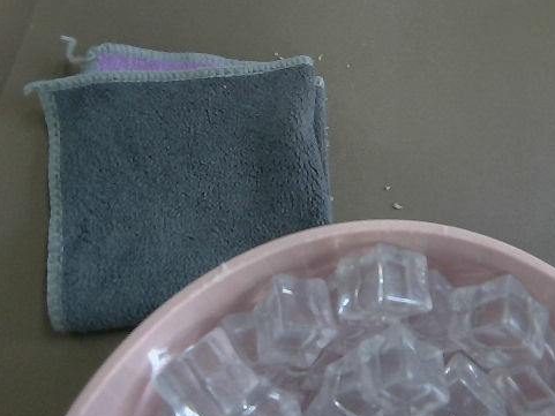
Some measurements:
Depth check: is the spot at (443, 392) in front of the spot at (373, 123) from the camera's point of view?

Yes

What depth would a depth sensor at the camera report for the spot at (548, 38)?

Approx. 299 millimetres

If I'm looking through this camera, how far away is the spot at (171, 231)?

Approx. 240 millimetres

